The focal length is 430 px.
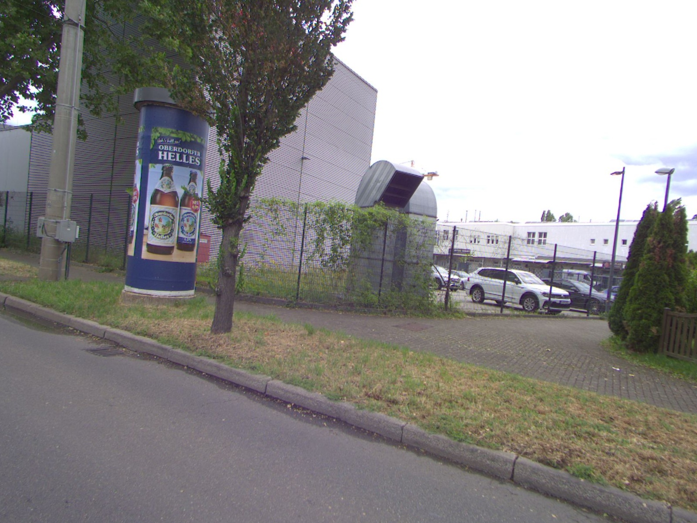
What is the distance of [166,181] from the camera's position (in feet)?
28.4

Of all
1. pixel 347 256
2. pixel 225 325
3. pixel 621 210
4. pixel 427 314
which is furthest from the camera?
pixel 621 210

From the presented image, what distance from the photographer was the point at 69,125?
1067 cm

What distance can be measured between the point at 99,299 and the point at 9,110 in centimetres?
1270

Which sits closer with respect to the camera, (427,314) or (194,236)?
(194,236)

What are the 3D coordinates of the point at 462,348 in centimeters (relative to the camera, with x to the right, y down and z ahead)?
(224, 164, 837)

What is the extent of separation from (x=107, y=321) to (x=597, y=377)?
26.9 ft

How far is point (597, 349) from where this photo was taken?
9.97m

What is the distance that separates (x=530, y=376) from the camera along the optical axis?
6.56m

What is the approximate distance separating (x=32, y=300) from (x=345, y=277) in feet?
24.3

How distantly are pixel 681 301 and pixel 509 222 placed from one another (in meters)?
73.9

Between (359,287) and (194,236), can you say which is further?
(359,287)

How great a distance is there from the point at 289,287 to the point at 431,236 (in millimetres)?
4501

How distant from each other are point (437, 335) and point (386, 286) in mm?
2784

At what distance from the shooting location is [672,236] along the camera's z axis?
946 cm

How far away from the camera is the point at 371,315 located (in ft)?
37.7

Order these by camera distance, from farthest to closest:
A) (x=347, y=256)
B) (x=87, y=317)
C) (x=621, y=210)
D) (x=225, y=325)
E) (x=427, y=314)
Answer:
(x=621, y=210) > (x=427, y=314) > (x=347, y=256) > (x=87, y=317) > (x=225, y=325)

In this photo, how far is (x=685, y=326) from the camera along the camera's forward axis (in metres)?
8.68

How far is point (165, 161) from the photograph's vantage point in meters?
8.60

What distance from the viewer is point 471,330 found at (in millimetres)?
10945

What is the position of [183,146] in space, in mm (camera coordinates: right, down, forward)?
(-3305, -2216, 8753)

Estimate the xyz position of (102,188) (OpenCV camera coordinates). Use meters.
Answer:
(-12.04, -3.43, 21.42)

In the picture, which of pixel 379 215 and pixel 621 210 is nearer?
pixel 379 215
